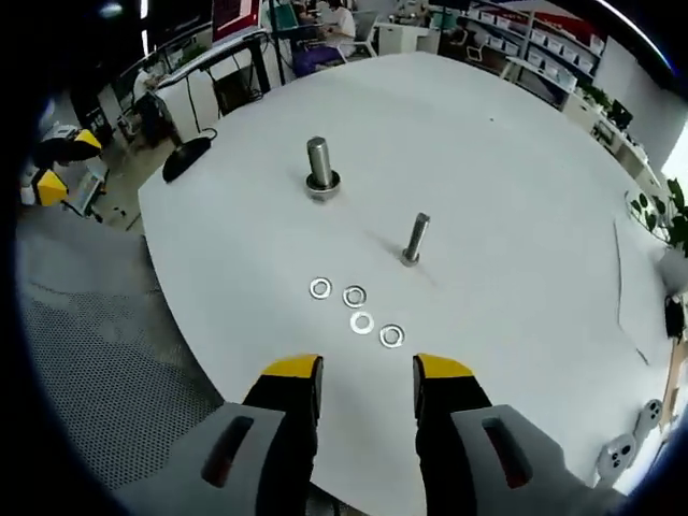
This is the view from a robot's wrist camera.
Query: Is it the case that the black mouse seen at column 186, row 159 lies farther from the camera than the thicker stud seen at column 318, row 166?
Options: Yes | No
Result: Yes
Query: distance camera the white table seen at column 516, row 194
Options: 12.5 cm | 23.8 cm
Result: 23.8 cm
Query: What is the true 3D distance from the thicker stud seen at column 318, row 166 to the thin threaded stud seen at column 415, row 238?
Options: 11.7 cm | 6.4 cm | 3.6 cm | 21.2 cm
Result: 11.7 cm
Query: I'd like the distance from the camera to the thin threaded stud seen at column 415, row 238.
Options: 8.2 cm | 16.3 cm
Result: 16.3 cm
